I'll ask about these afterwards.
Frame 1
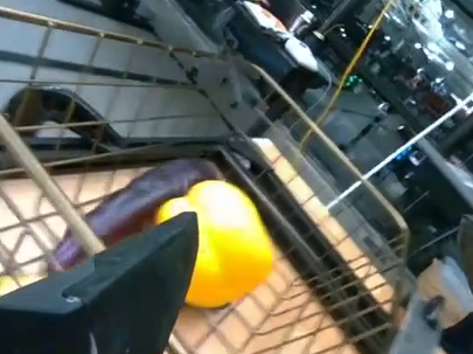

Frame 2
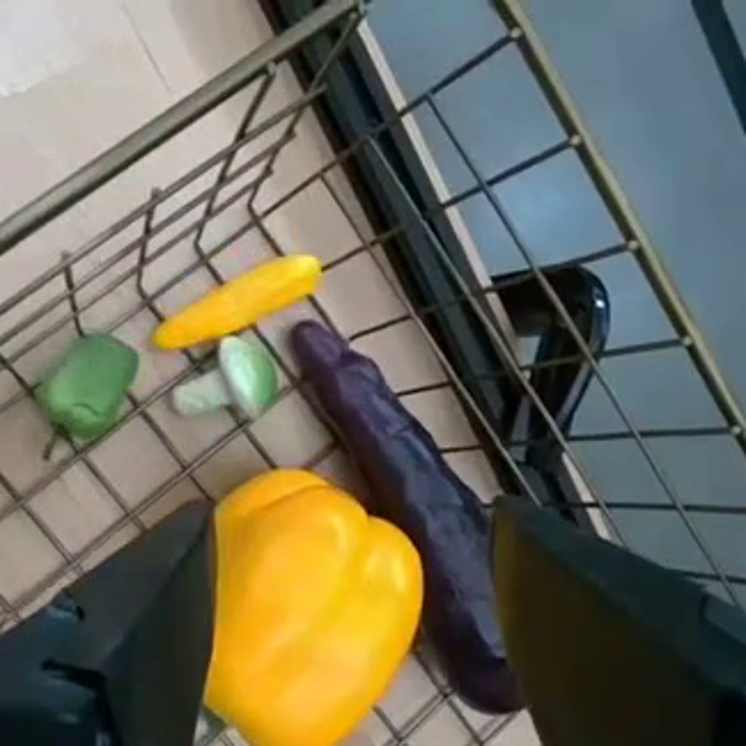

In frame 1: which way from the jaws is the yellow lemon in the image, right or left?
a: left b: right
a
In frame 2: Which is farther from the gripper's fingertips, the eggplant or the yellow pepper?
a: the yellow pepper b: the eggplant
b
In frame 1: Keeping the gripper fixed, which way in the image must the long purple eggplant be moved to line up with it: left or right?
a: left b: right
b
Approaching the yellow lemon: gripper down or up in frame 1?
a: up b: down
b
